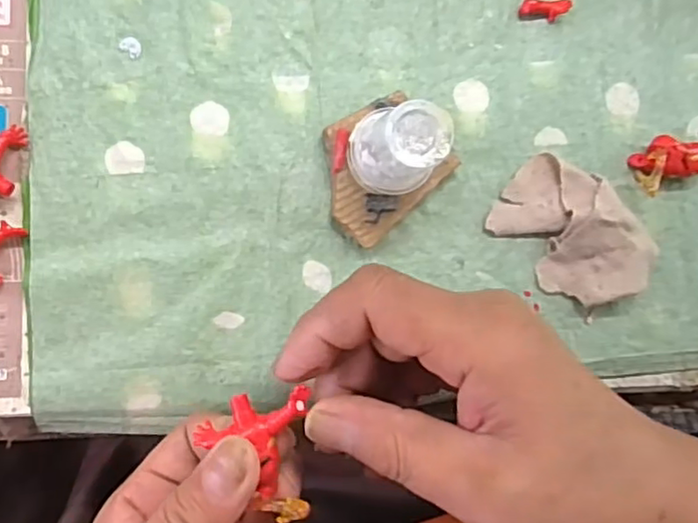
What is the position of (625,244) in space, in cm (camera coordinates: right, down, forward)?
(12.3, -0.9, 30.5)

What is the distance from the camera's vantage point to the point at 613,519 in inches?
8.17

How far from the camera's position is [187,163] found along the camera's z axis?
10.85 inches

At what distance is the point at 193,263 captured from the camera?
0.274 metres

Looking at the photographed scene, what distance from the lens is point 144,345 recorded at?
0.268 meters

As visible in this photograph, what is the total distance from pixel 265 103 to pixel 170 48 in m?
0.051

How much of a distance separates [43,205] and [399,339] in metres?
0.167

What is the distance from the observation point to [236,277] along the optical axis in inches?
11.00

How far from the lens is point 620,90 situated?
32.6 centimetres

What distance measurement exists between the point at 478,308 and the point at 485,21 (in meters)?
0.169

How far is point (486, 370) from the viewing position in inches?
7.98

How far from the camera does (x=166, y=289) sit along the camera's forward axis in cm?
27.1

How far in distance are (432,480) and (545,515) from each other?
3.3 centimetres

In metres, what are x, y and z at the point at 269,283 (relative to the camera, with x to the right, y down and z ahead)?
(-0.038, 0.010, 0.283)

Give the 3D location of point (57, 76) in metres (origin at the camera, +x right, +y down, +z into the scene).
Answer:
(-0.132, -0.084, 0.262)

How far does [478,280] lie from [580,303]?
0.159ft

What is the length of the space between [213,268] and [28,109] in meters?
0.110

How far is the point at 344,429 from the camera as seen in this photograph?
218mm
